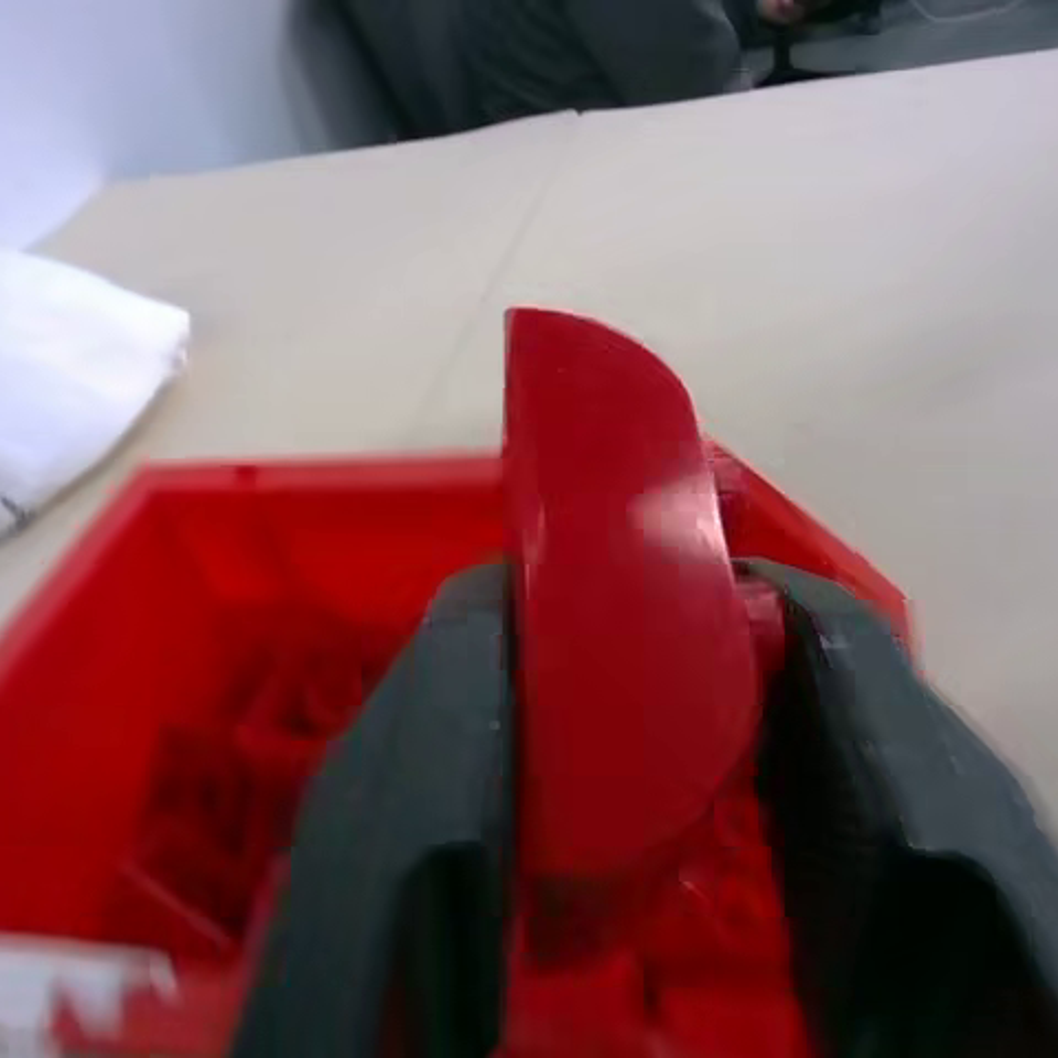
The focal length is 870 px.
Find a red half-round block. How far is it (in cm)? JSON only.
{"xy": [605, 618], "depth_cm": 7.0}
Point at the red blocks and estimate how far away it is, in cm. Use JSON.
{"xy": [201, 818], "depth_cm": 20.6}
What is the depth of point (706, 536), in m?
0.077
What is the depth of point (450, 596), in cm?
7.8
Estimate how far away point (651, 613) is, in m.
0.071
